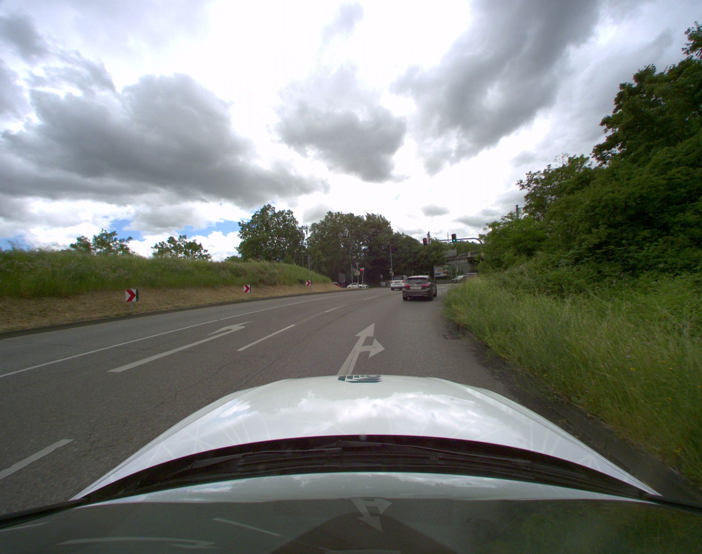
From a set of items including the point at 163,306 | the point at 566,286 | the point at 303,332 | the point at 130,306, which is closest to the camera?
the point at 303,332

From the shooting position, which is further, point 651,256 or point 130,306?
point 130,306

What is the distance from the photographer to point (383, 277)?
69.1 m

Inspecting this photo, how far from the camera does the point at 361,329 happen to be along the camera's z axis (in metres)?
7.67

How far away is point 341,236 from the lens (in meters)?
67.9

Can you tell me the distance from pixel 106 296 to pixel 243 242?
1559 inches

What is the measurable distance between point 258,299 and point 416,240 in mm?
51089

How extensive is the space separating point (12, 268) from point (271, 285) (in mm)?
15071

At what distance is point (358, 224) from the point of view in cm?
6687

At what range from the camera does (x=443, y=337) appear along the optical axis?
6508mm

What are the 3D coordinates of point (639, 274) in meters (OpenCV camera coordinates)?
(8.51, -0.04, 7.89)

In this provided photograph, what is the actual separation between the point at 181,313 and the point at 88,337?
4.83 meters

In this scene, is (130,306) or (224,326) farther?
(130,306)

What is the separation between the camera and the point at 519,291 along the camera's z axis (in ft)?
27.5

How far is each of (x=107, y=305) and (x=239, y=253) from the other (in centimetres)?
3996

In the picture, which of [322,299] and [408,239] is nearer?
[322,299]

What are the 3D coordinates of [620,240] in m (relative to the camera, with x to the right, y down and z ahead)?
(9.35, -1.23, 9.27)

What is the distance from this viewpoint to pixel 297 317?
10068 millimetres

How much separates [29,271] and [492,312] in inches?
652

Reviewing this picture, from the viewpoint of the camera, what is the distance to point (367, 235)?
218 feet

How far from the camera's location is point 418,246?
59248 mm

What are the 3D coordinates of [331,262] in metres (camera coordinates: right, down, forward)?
(-6.41, -3.38, 69.23)

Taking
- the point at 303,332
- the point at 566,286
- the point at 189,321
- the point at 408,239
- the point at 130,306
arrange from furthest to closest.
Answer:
the point at 408,239 > the point at 130,306 > the point at 189,321 > the point at 566,286 > the point at 303,332
